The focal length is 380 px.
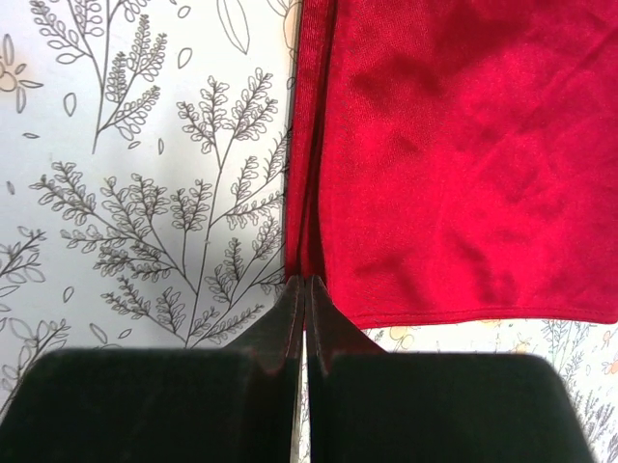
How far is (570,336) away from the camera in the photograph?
0.262 meters

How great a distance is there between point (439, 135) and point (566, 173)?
0.091m

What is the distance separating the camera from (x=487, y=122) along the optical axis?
174 millimetres

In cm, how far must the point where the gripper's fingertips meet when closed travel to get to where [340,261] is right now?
2.1

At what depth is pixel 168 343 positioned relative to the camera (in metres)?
0.144

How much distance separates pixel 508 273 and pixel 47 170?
0.705 ft

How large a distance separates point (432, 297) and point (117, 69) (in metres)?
0.163

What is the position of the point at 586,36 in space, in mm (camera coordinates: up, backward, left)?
(96, -181, -134)

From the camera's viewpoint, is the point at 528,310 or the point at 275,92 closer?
the point at 275,92

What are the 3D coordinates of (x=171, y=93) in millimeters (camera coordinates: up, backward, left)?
(46, -122, 44)

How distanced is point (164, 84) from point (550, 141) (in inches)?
7.30

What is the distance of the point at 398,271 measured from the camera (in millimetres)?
177

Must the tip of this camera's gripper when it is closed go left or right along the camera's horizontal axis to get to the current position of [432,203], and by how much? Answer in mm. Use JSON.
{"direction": "right", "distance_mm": 58}

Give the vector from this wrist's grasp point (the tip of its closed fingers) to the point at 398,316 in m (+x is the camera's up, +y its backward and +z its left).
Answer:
(-0.020, -0.035, -0.045)

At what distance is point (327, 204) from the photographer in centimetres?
15.3

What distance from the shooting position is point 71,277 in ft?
0.408

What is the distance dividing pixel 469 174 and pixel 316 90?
0.087 meters

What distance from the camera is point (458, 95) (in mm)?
164

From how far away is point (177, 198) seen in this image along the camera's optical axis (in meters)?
0.131

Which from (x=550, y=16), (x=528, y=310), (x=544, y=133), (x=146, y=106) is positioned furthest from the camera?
(x=528, y=310)

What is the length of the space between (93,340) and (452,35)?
18.2cm

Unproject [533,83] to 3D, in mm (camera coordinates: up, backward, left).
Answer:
(72, -178, -106)

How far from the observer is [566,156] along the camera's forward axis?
20.0 cm

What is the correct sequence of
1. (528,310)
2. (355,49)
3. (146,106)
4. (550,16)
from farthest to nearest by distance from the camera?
(528,310) > (550,16) > (355,49) > (146,106)

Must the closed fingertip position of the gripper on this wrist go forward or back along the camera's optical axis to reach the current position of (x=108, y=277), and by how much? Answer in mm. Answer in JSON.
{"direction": "back", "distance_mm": 20}

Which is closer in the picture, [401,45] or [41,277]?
[41,277]
